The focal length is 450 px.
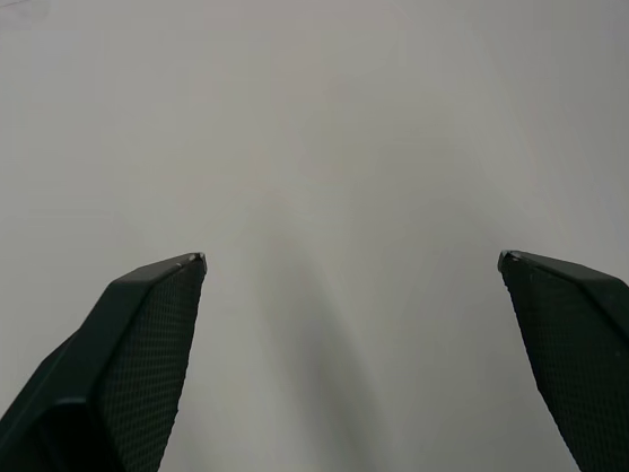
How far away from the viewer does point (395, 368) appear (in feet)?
0.51

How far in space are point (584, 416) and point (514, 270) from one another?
0.105ft

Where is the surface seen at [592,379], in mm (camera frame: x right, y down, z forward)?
(43, 22, 68)

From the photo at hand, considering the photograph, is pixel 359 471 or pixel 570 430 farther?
pixel 359 471

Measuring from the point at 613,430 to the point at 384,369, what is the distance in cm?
9.6

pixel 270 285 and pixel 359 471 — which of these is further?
pixel 270 285

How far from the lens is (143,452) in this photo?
6.8 cm

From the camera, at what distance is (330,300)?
0.557 ft

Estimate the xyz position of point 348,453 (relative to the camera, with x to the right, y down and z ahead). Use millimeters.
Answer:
(11, 72, 148)

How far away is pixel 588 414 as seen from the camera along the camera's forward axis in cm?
7.0

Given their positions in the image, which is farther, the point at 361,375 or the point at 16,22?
the point at 16,22

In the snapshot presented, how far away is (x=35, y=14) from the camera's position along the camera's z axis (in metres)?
0.26

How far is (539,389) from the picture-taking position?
0.279 ft

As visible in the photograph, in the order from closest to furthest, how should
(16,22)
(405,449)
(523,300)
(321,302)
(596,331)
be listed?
1. (596,331)
2. (523,300)
3. (405,449)
4. (321,302)
5. (16,22)

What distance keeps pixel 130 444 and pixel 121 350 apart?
14 mm

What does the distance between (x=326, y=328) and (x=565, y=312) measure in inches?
3.96

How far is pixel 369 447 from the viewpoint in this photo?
0.15m

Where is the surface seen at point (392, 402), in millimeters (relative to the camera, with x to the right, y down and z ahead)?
(26, 56, 151)

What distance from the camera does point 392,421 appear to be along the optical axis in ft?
0.49

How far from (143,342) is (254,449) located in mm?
97

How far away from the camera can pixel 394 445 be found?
0.478ft

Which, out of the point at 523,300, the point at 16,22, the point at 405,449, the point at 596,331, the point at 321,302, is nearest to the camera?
the point at 596,331

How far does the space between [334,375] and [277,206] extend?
0.07m
